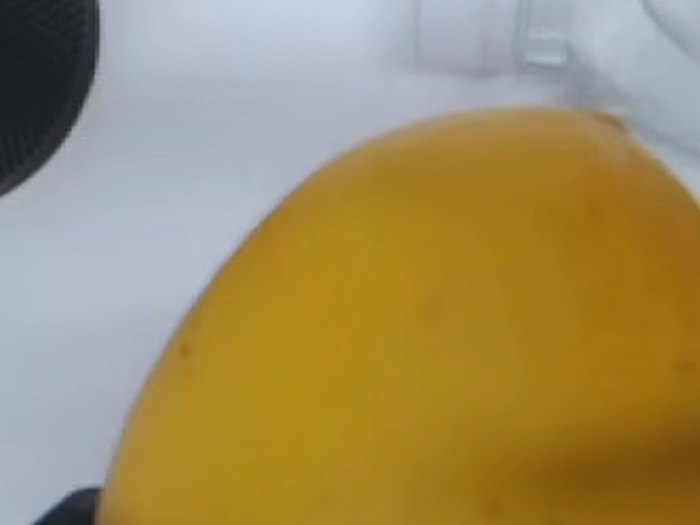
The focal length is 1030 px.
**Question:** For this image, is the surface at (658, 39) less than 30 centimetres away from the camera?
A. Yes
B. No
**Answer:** A.

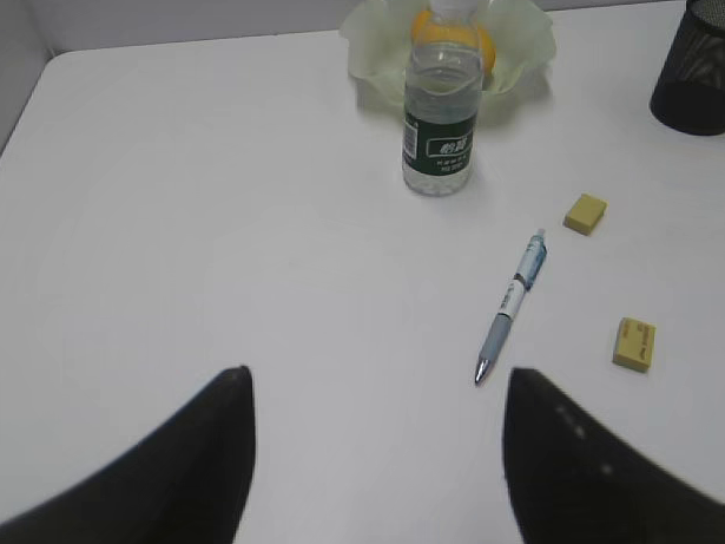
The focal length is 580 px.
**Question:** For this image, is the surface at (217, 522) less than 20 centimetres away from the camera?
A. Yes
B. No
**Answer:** A.

